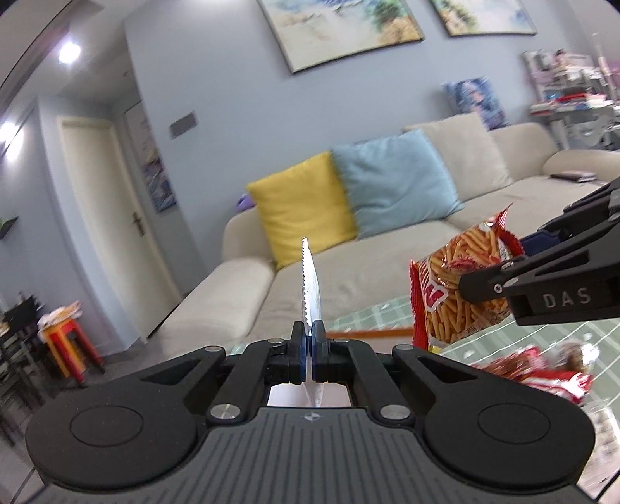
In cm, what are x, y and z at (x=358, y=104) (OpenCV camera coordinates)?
(23.5, -79.3, 132.2)

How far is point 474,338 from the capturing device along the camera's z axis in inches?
16.32

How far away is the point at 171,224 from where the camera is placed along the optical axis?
2.498 m

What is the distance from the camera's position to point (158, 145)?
142.7 cm

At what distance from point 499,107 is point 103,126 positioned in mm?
3253

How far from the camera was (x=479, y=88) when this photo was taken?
116.6 centimetres

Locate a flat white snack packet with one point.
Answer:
[310, 287]

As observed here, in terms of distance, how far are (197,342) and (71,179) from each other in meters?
1.945

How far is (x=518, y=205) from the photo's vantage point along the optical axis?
800 mm

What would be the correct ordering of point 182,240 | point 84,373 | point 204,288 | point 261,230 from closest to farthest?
1. point 204,288
2. point 261,230
3. point 84,373
4. point 182,240

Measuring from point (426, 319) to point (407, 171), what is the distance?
3.308 ft

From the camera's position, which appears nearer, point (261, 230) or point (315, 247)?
point (315, 247)

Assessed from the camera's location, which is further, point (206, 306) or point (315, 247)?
point (315, 247)

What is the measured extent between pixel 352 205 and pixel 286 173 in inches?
12.23

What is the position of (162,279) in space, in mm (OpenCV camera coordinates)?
(-1476, 199, 2588)

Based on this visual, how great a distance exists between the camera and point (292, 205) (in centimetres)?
118.3

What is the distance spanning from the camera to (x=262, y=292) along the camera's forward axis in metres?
1.042

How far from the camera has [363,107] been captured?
1323 millimetres
